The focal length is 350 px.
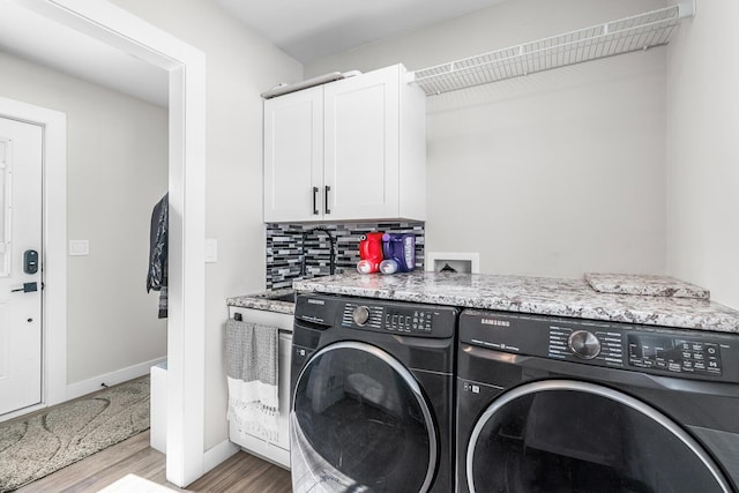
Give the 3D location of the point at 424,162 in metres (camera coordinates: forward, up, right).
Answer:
(2.09, 0.50, 0.33)

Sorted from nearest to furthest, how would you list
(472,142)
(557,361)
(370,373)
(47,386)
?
1. (557,361)
2. (370,373)
3. (472,142)
4. (47,386)

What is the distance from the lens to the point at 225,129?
77.7 inches

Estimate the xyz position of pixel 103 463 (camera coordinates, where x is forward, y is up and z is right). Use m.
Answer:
(1.90, -1.18, -1.44)

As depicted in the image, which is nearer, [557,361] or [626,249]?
[557,361]

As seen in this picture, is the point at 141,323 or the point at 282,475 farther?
the point at 141,323

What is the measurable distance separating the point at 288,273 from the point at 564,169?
5.91ft

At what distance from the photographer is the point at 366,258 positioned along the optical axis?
6.39 feet

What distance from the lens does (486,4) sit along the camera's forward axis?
1904mm

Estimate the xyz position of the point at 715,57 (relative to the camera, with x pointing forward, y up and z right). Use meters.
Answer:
(1.07, 0.58, 1.06)

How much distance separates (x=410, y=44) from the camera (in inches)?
84.7

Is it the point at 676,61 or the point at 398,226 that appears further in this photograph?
the point at 398,226

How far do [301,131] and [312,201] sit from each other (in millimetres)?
427

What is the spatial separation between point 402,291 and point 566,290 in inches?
24.8

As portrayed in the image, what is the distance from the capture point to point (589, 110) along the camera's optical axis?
1.70 meters

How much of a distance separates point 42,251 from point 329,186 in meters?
2.27

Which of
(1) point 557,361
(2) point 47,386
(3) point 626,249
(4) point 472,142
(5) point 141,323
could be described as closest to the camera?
(1) point 557,361

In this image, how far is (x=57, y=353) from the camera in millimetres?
2607

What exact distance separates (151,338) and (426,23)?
136 inches

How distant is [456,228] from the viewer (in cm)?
203

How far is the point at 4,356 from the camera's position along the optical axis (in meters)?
2.39

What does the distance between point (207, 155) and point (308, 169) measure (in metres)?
0.55

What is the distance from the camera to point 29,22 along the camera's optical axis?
2006 millimetres
